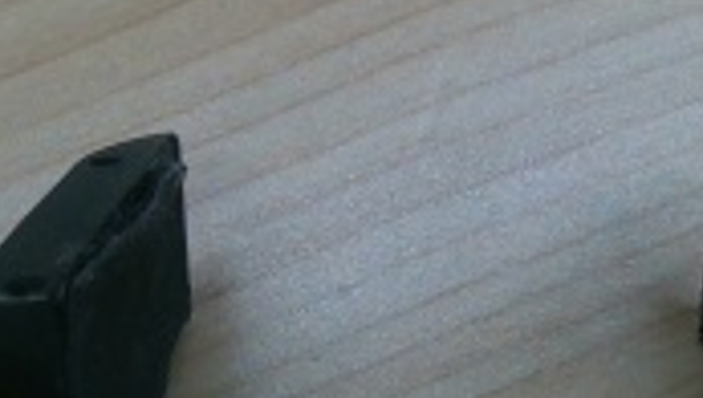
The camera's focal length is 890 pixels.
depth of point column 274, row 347 10.5 cm
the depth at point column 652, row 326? 10.6 cm
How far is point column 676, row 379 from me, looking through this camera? 10.3 cm
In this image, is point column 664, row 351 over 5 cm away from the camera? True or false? True
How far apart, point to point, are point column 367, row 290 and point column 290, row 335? 1.1 cm
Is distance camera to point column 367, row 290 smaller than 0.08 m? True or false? False
